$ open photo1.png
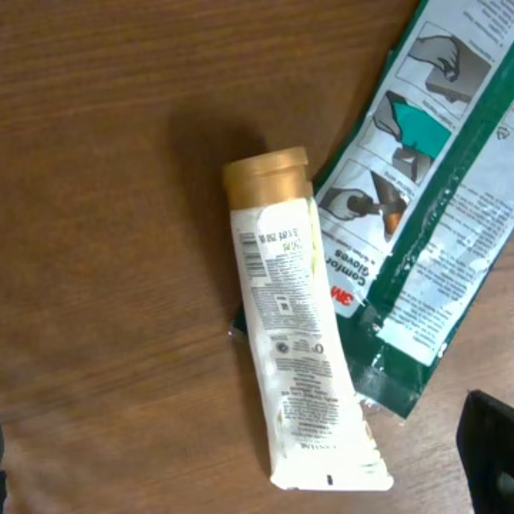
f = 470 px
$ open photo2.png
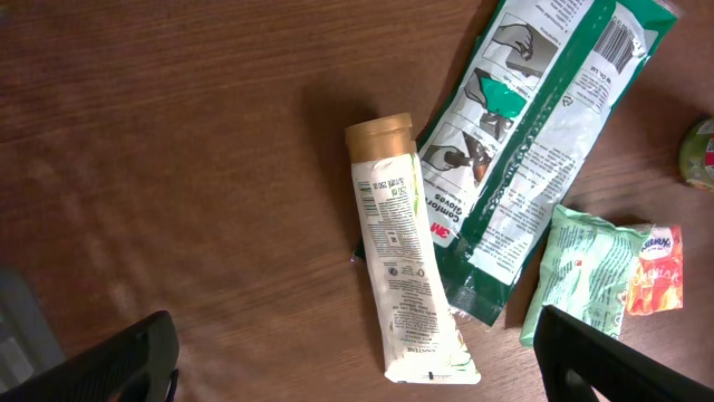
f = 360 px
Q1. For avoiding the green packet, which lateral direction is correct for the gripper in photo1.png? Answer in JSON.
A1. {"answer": "left"}

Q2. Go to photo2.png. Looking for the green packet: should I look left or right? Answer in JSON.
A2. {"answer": "right"}

